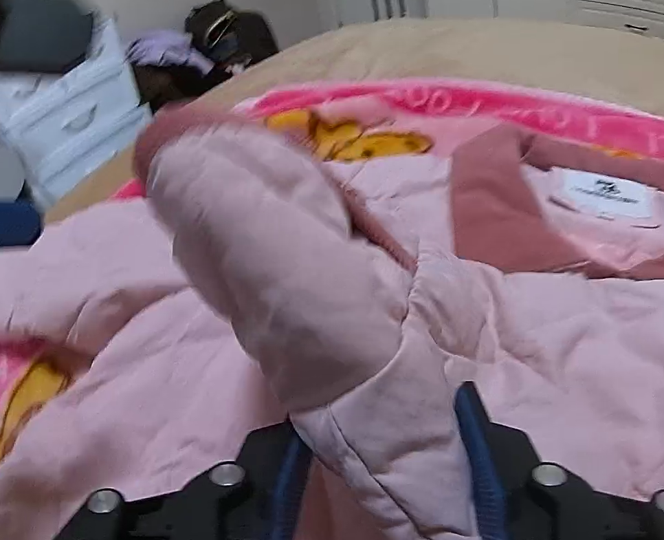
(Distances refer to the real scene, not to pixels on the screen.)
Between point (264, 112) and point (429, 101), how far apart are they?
0.753ft

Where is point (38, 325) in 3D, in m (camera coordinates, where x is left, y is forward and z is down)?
(0.220, 0.256, 0.037)

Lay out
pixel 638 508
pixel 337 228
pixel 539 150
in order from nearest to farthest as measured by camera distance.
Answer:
pixel 638 508, pixel 337 228, pixel 539 150

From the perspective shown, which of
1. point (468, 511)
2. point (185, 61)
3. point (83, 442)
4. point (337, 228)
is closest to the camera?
point (468, 511)

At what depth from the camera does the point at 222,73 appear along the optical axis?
61.72 inches

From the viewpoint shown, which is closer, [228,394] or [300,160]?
[300,160]

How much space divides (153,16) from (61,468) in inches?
85.07

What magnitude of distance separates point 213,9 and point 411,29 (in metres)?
1.28

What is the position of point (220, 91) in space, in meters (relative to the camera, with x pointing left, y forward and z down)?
(0.253, 0.847, -0.388)

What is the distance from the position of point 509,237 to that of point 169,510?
223 millimetres

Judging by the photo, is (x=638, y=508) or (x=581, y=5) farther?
(x=581, y=5)

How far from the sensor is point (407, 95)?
489mm

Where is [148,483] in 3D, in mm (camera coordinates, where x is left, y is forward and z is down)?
(90, 167, 98)

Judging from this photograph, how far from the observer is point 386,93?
0.49m

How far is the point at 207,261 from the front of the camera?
0.10m

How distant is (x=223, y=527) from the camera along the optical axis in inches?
2.53

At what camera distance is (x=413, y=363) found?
0.10 metres

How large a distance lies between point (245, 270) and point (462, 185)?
0.22 meters

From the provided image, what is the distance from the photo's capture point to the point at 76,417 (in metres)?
0.20

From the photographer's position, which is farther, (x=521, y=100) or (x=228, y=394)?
(x=521, y=100)

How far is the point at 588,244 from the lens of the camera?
231mm

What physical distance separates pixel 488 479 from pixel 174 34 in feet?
6.18

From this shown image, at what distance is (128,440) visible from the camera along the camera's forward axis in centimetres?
18.5
